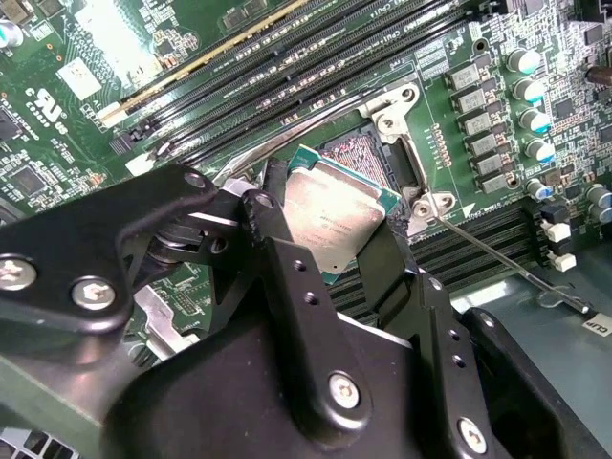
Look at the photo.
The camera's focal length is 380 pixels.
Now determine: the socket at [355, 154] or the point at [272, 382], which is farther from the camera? the socket at [355, 154]
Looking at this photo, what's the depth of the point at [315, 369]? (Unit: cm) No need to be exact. 6cm
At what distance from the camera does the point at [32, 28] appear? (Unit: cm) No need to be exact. 14cm
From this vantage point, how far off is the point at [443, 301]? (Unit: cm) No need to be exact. 11cm
